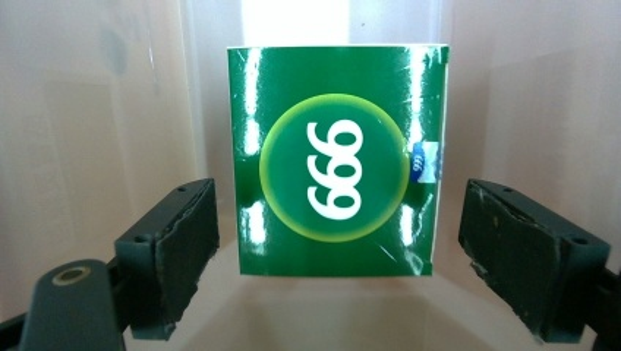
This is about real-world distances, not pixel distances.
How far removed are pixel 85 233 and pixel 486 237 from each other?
23.0 centimetres

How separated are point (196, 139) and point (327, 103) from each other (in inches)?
4.07

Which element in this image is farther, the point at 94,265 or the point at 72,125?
the point at 72,125

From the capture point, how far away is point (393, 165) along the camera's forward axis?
0.424 feet

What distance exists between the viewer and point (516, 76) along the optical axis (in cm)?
18.4

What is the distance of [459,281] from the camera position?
0.214 m

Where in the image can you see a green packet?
(336,160)

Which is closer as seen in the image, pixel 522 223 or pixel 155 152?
pixel 522 223

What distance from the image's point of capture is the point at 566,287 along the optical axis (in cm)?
6.4

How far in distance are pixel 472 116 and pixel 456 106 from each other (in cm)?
1.2

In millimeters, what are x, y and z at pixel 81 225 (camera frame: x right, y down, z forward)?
(-148, 32, 205)

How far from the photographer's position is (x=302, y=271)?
138 millimetres

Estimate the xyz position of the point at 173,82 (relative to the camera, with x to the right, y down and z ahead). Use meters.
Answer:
(-0.080, -0.055, 0.187)

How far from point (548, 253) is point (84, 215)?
0.239 m

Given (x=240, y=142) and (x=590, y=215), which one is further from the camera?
(x=590, y=215)

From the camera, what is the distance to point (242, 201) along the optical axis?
0.441ft

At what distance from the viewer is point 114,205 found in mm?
204

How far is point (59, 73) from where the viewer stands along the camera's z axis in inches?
7.22
